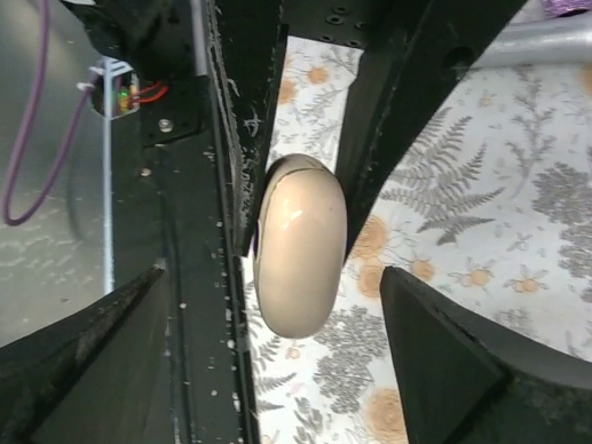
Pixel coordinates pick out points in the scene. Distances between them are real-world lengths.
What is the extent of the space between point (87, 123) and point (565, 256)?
1.647ft

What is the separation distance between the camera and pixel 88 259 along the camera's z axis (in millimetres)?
502

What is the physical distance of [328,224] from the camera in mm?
133

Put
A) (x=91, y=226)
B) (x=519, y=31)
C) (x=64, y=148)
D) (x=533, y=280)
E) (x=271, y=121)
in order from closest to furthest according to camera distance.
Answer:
(x=271, y=121) < (x=533, y=280) < (x=519, y=31) < (x=91, y=226) < (x=64, y=148)

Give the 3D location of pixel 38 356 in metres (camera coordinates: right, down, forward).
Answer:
(-0.043, 0.022, 0.080)

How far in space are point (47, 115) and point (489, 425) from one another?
628 mm

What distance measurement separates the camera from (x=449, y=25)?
111 millimetres

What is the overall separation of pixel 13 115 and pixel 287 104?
0.36 meters

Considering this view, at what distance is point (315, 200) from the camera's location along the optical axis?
0.435 ft

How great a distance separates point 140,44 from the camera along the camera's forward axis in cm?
46.8

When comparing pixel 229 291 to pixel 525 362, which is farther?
pixel 229 291

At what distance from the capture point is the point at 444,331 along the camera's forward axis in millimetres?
94

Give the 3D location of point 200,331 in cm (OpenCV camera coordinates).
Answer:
(-8.6, 9.9, 44.6)

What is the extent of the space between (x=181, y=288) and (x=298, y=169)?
351 millimetres

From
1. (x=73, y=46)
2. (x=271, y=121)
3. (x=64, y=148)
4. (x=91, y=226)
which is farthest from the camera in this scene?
(x=73, y=46)

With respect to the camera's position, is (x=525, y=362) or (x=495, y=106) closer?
(x=525, y=362)

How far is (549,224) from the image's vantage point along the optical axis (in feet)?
1.29

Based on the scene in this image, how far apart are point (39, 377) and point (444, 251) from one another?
0.38 metres

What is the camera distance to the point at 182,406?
0.43 m

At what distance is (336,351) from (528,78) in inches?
11.34

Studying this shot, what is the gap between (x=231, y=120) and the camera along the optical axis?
0.438 feet

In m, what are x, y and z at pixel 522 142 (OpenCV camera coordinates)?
(0.190, -0.067, 0.420)

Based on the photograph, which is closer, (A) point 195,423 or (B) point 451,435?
(B) point 451,435
